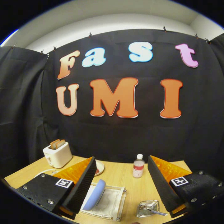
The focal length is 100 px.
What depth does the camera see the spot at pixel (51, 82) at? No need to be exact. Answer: 869 millimetres.
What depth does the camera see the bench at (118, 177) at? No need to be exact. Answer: 477 millimetres.
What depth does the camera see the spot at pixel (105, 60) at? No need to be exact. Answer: 700 millimetres.
